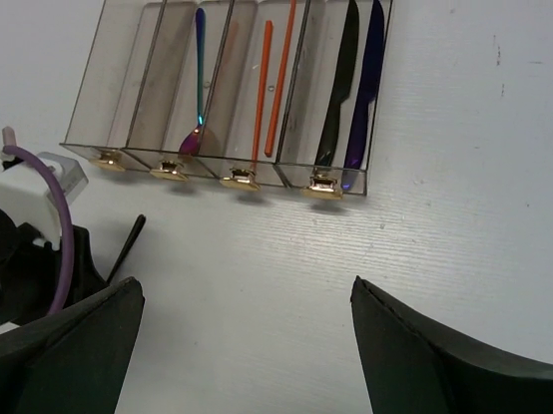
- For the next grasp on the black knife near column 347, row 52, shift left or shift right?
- Right.
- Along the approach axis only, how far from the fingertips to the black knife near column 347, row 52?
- Approx. 33.9 centimetres.
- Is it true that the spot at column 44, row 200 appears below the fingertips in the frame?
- No.
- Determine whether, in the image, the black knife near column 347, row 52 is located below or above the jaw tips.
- Above.
